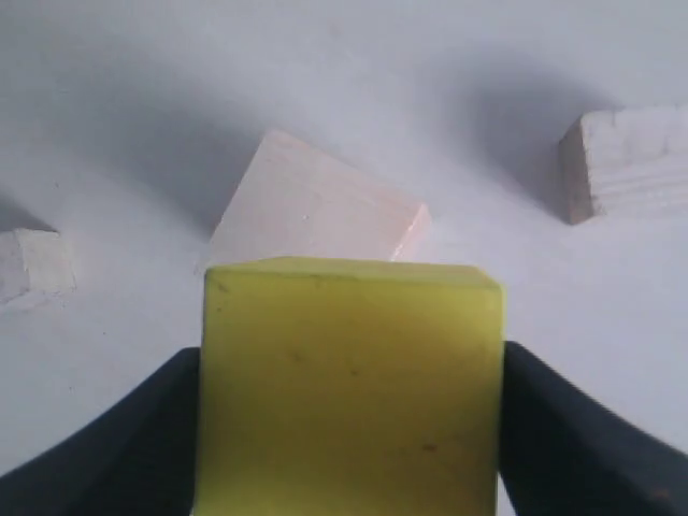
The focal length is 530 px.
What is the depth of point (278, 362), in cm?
9.4
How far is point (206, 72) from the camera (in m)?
0.343
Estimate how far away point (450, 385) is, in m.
0.092
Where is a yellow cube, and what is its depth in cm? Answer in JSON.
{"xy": [352, 373], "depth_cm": 9.3}
